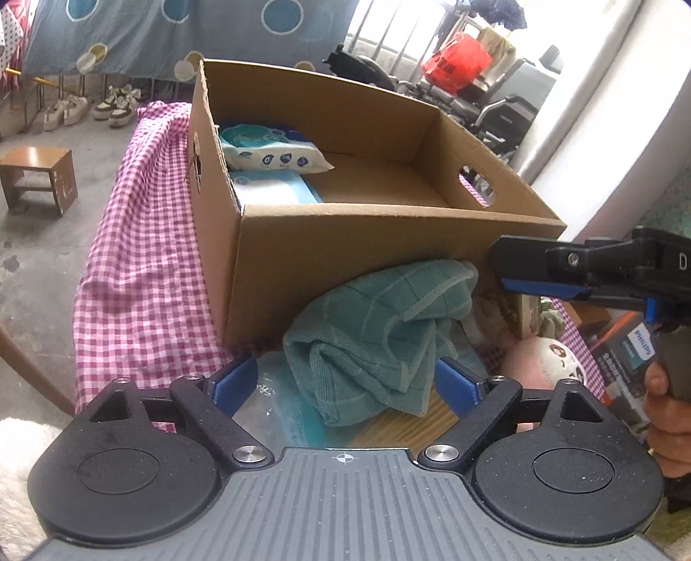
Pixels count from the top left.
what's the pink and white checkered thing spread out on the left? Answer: it's a piece of checkered cloth.
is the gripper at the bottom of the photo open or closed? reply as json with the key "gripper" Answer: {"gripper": "open"}
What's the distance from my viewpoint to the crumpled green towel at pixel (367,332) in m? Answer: I'd estimate 0.188 metres.
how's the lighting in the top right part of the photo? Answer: it's very bright and washed out up there.
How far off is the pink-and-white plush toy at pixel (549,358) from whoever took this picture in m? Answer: That's 0.217 metres.
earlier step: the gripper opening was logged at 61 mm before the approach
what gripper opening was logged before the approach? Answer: 61 mm
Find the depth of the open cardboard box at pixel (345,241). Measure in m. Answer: The camera is 0.162 metres from the open cardboard box at pixel (345,241).
